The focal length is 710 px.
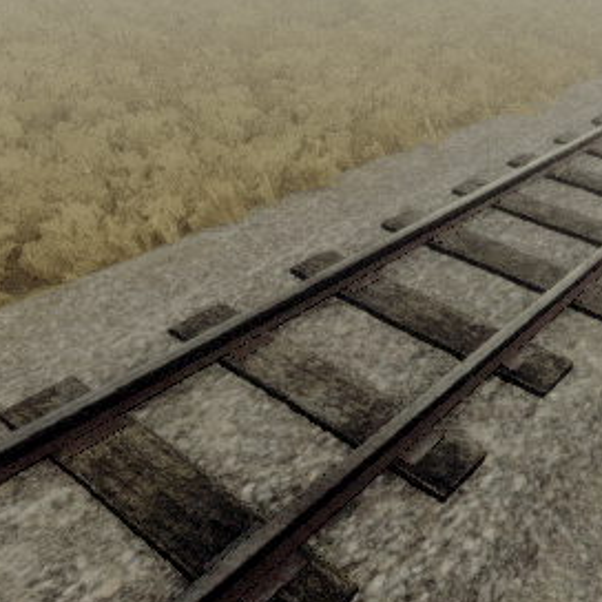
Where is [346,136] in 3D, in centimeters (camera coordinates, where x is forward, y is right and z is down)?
(1045, 72, -244)

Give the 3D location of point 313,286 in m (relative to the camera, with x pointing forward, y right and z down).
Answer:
(5.71, 0.13, -0.12)

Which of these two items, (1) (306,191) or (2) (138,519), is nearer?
(2) (138,519)

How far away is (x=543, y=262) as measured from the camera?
6299 mm

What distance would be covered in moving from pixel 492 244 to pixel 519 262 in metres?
0.38

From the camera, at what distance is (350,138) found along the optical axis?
10.4 meters

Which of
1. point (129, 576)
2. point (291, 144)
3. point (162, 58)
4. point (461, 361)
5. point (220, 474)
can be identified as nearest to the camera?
point (129, 576)

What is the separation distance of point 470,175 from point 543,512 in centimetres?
495

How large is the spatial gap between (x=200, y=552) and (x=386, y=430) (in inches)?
47.4

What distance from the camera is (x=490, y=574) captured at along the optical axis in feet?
12.4

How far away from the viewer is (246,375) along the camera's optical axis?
5.07 metres

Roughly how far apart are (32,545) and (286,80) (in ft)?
31.4

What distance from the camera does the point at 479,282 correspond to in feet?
20.1

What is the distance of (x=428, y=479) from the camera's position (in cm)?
417

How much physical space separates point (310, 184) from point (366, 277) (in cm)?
261

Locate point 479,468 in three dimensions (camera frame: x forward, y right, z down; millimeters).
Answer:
(4295, 1116, 1034)

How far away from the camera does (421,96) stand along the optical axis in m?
11.1

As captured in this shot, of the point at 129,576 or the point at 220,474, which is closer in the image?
the point at 129,576

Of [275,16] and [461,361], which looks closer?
[461,361]

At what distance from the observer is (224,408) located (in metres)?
4.85

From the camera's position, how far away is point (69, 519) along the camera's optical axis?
4181mm

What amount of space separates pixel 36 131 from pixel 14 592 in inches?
295

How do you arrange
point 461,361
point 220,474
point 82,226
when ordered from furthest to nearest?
point 82,226 → point 461,361 → point 220,474
